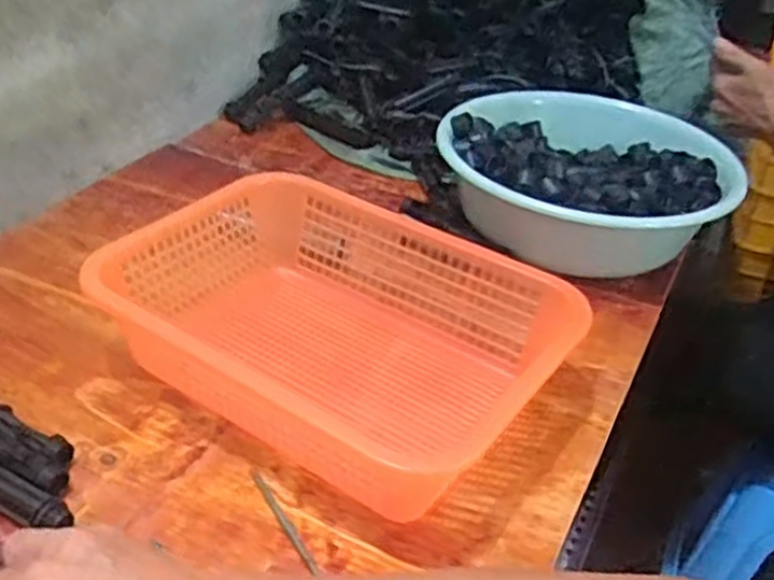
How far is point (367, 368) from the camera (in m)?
0.590
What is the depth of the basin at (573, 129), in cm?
84.0
